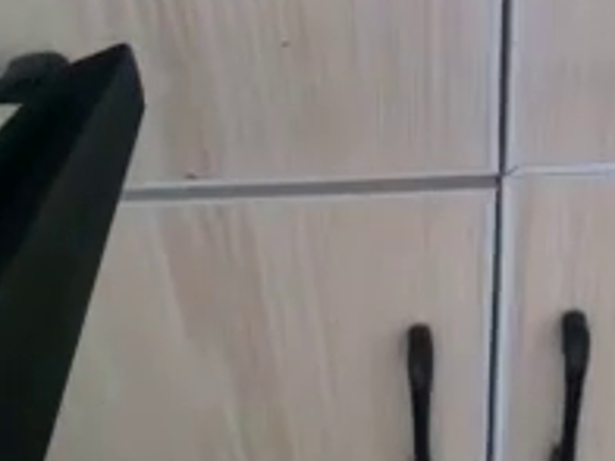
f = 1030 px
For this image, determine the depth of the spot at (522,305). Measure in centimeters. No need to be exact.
approx. 48 centimeters
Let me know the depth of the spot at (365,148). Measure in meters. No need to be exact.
approx. 0.41 meters
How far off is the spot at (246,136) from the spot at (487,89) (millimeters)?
approx. 98 millimeters
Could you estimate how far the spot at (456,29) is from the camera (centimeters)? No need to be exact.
approx. 37 centimeters
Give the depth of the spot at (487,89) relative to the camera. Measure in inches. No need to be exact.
approx. 15 inches
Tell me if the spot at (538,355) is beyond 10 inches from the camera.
yes
